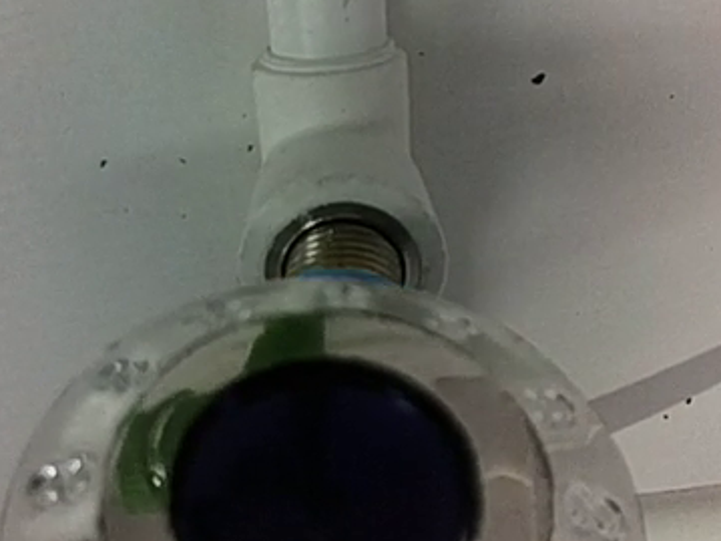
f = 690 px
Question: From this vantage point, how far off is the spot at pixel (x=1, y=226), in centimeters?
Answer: About 14.8 centimeters from the camera.

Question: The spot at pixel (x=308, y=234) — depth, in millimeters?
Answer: 120 millimeters from the camera.

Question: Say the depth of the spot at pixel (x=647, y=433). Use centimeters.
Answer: About 29.7 centimeters.

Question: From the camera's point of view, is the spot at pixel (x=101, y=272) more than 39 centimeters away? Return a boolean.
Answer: false

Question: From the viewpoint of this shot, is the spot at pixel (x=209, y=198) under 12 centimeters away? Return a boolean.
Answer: false

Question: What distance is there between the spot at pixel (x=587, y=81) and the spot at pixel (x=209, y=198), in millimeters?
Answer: Around 117 millimeters.

